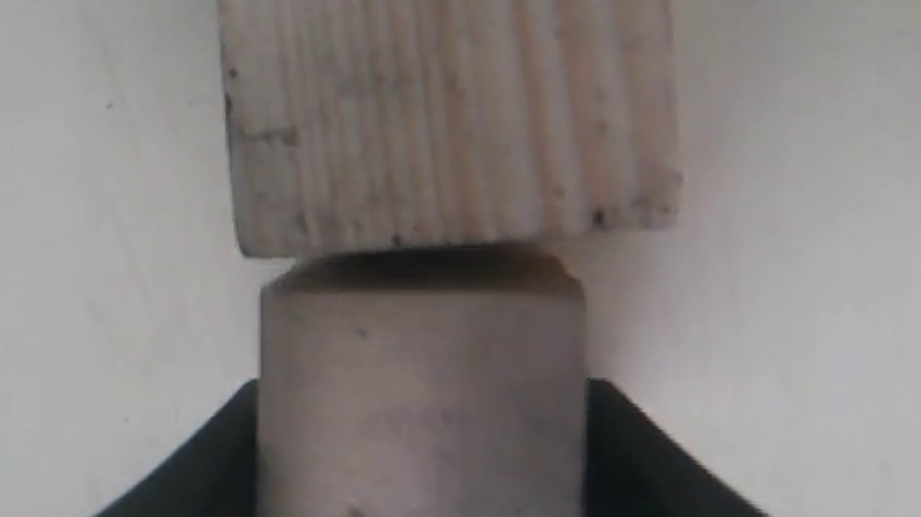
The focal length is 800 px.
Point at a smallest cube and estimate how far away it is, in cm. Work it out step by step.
Position in the image: (420, 433)
Endpoints: (259, 419), (585, 428)
Size in pixels = √((585 − 259)² + (428 − 419)²) = 326 px
Physical size ≈ 3.7 cm
Depth = focal length × physical size / size in pixels = 800 × 3.7 / 326 = 9.1 cm
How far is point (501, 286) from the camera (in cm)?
9.5
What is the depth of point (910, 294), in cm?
12.6
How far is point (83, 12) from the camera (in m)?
0.140
